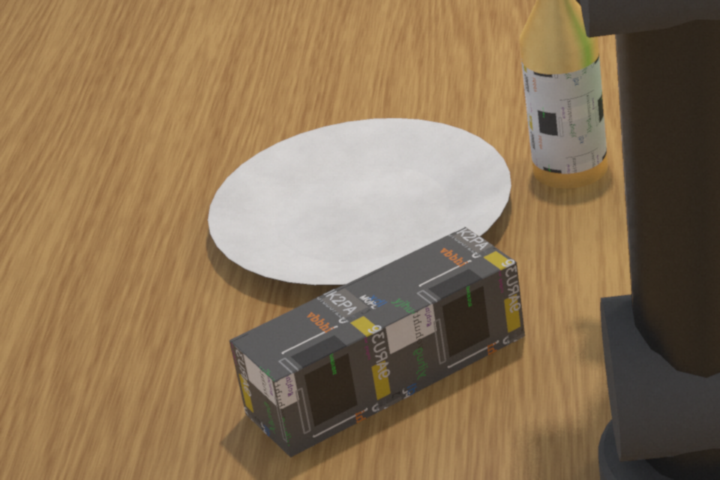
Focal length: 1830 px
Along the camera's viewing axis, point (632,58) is 1.00 m out.
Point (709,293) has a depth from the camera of 1.09 m.
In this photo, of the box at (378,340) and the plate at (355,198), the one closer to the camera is the box.
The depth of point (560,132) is 1.53 m.
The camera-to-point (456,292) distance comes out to 1.34 m.
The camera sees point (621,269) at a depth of 1.45 m.
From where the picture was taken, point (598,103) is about 1.54 m away.
